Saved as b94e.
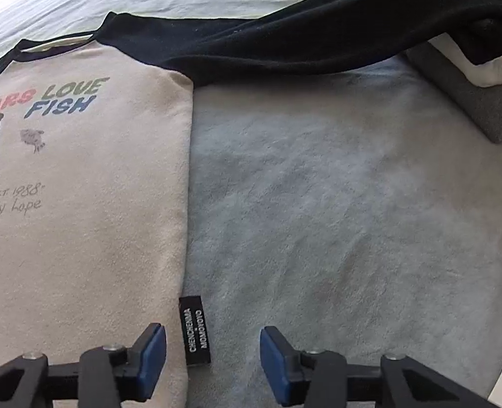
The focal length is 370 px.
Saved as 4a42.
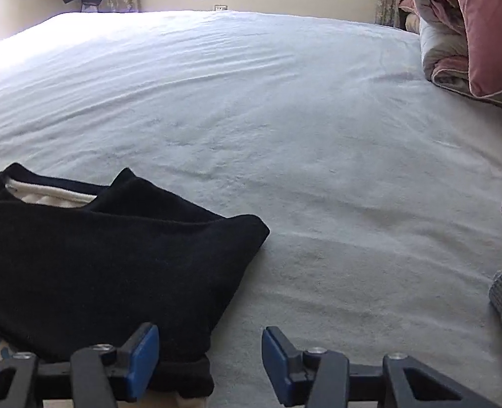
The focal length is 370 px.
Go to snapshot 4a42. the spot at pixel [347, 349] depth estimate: 20.8 cm
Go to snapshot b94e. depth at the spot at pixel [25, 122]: 31.1 cm
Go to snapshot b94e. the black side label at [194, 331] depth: 17.4 cm
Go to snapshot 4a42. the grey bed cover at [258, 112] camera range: 47.4 cm
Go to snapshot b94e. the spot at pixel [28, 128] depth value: 30.1 cm
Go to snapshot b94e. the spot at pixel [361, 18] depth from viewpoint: 26.9 cm
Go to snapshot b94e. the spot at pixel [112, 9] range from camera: 47.0 cm
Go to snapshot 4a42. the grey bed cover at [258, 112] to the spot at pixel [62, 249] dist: 31.3 cm
